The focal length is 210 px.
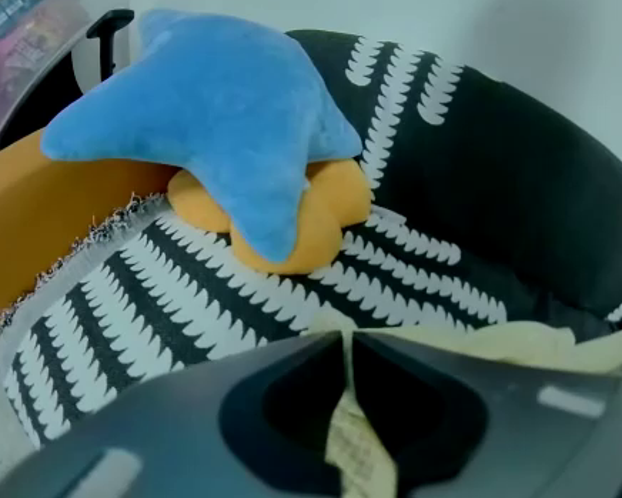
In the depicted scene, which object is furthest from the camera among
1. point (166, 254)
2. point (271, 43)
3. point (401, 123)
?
point (401, 123)

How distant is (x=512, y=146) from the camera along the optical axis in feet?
0.688

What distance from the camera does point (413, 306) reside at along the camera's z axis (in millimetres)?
232

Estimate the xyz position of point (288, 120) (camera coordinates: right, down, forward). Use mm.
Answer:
(-23, -119, 180)

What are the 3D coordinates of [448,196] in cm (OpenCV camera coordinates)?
(21.5, -8.0, 28.7)

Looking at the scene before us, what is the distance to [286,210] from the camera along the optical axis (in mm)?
202

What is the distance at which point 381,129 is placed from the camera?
11.43 inches

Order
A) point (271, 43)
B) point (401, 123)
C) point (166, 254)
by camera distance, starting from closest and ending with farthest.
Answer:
point (271, 43) → point (166, 254) → point (401, 123)

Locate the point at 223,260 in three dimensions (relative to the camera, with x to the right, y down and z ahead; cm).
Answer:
(-10.0, 1.4, 24.2)

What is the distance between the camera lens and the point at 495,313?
23.3 centimetres

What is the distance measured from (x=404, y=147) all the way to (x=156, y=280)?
0.378 m

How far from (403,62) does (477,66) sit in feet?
0.438

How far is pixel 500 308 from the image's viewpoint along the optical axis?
0.772ft

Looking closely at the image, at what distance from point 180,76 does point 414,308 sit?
32.7 cm

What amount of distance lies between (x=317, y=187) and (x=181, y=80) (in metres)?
0.211

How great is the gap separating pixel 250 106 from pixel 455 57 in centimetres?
35.1

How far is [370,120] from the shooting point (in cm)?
29.2

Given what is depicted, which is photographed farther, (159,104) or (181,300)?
(181,300)

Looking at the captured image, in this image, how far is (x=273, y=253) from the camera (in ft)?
0.693

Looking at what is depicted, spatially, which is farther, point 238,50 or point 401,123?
point 401,123

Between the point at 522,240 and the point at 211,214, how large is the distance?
0.465 metres

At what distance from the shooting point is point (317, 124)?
214 mm

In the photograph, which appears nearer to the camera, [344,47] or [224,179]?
[224,179]
